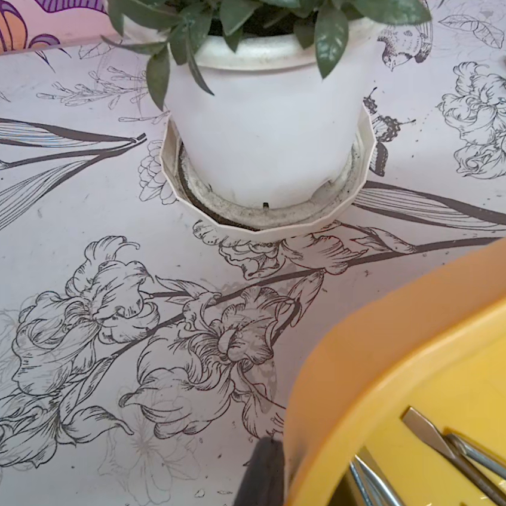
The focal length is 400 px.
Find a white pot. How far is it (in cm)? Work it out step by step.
Position in the image: (266, 132)
Opposite edges: (178, 130), (360, 108)
Size in pixels = √((360 - 178)² + (130 - 108)²) = 183 px
Actual size ≈ 11.3 cm
Distance = focal length × actual size / size in pixels = 400 × 11.3 / 183 = 24.7 cm
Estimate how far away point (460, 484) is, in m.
0.14
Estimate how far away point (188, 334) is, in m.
0.26
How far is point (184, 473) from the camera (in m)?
0.22
